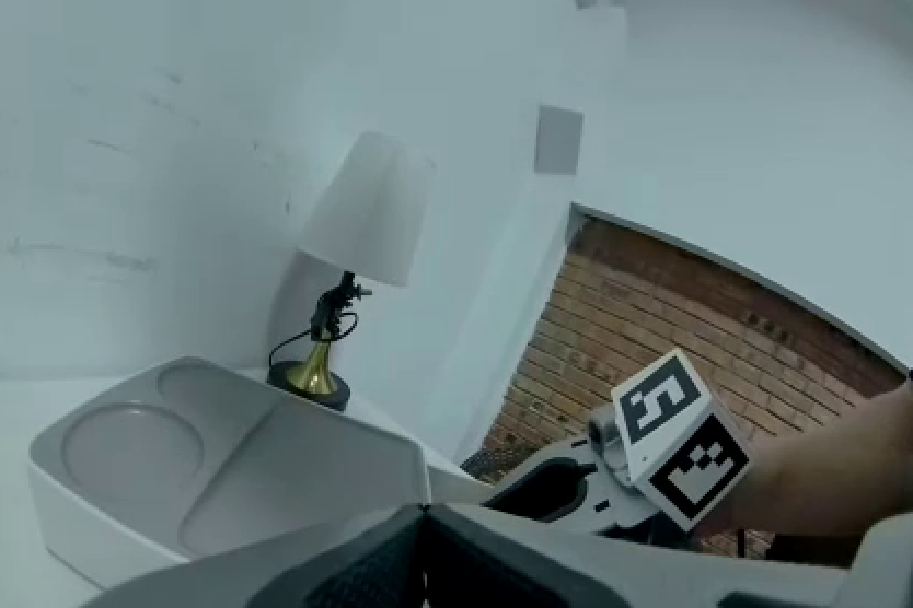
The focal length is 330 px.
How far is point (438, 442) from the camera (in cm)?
124.1
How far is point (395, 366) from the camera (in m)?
0.89
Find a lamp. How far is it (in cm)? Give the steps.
Location: (366, 221)
Edges: (303, 251), (393, 286)
Size in pixels = √((393 − 303)² + (286 − 251)²) = 97 px
Actual size ≈ 12.1 cm
Distance from the camera = focal length × actual size / size in pixels = 330 × 12.1 / 97 = 41.2 cm
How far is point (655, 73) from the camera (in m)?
0.84
